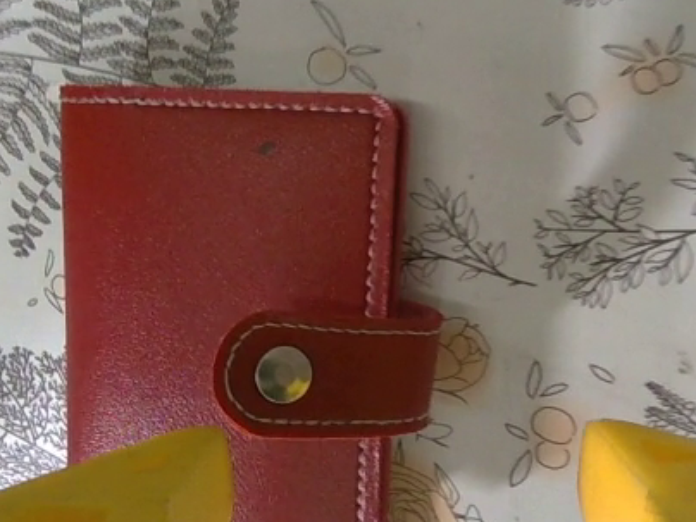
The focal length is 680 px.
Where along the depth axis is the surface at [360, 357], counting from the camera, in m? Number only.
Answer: 0.119
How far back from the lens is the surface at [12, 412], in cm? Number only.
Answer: 18.5
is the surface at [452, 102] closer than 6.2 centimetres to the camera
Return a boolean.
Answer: False
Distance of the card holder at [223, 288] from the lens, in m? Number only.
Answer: 0.136
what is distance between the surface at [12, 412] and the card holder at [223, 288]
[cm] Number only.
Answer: 8.7
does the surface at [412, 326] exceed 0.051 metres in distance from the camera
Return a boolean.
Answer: True
